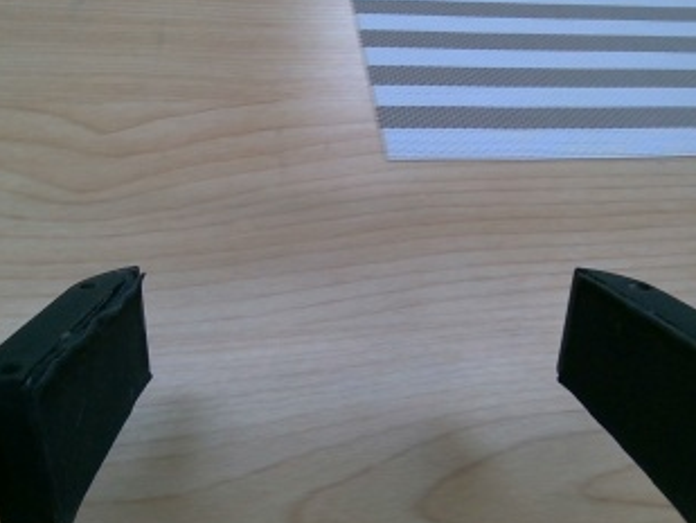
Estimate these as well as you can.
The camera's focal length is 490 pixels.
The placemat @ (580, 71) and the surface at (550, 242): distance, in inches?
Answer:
3.5 inches.
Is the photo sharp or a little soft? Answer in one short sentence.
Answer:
The photo is a little soft and grainy.
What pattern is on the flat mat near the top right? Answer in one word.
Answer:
Stripes
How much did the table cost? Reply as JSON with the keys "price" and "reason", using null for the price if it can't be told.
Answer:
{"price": null, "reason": "The photo doesn't show what the table cost."}
